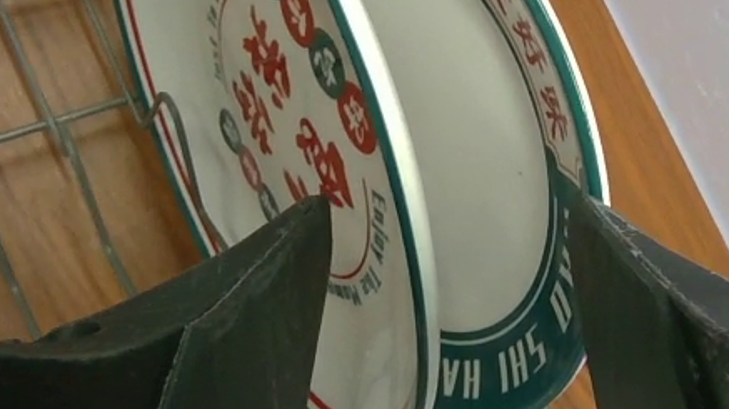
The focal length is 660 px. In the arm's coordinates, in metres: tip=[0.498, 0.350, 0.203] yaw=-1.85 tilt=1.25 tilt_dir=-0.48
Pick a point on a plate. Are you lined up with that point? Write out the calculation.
Plate: at (244, 22)
Where the gripper would land if lowered vertically: (245, 275)
Offset right in the image ≈ -0.041 m
Offset up in the image ≈ 0.054 m
Image right, in the arm's axes = (cos(yaw), sin(yaw)) = (cos(-1.85), sin(-1.85)) = (-0.276, -0.961)
Image up, in the arm's axes = (-sin(yaw), cos(yaw)) = (0.961, -0.276)
Move = offset right * image right + offset up * image up = -0.041 * (-0.276, -0.961) + 0.054 * (0.961, -0.276) = (0.063, 0.024) m
Goal = tip + move = (0.498, 0.350) + (0.063, 0.024) = (0.561, 0.374) m
Distance to move = sqrt(0.063^2 + 0.024^2) = 0.067 m
Lined up (within 0.02 m)? 0.067 >= 0.02, so no
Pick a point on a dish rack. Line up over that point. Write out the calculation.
Dish rack: at (44, 206)
Where the gripper would land if lowered vertically: (245, 275)
Offset right in the image ≈ -0.083 m
Offset up in the image ≈ 0.022 m
Image right, in the arm's axes = (cos(yaw), sin(yaw)) = (cos(-1.85), sin(-1.85)) = (-0.276, -0.961)
Image up, in the arm's axes = (-sin(yaw), cos(yaw)) = (0.961, -0.276)
Move = offset right * image right + offset up * image up = -0.083 * (-0.276, -0.961) + 0.022 * (0.961, -0.276) = (0.044, 0.074) m
Goal = tip + move = (0.498, 0.350) + (0.044, 0.074) = (0.542, 0.424) m
Distance to move = sqrt(0.044^2 + 0.074^2) = 0.086 m
Lined up to begin with (within 0.02 m)? 0.086 >= 0.02, so no
